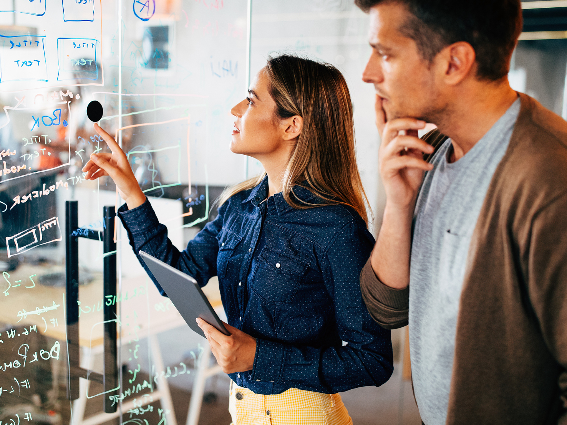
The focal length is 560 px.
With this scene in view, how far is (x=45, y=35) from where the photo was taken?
51.2 inches

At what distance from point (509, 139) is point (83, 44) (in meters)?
1.04

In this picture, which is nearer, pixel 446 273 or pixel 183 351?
pixel 446 273

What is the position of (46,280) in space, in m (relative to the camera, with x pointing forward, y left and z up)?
(1.38, 0.59, -0.17)

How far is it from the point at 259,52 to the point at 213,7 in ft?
0.89

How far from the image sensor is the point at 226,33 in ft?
6.22

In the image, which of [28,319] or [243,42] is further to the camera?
[243,42]

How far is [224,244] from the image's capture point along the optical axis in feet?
4.73

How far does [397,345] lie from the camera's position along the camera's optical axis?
10.0ft

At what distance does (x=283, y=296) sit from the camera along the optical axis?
129cm

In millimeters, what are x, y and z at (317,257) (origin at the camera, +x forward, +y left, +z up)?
(1282, -79, -104)

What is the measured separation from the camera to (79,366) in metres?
1.47

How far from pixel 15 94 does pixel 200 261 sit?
2.04 ft

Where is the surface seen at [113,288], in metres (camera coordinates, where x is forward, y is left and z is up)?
(1.57, 0.48, -0.22)

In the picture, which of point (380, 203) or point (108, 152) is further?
point (380, 203)

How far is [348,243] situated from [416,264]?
19 centimetres

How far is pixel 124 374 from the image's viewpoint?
1.65m

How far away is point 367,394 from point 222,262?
2.14m

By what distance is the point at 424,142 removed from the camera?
1.00 metres

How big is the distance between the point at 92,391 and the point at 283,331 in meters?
0.61

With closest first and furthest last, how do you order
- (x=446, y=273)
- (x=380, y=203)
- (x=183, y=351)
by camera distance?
1. (x=446, y=273)
2. (x=183, y=351)
3. (x=380, y=203)

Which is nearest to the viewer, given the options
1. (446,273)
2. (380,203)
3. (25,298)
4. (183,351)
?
(446,273)

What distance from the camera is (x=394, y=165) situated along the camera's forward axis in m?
1.06
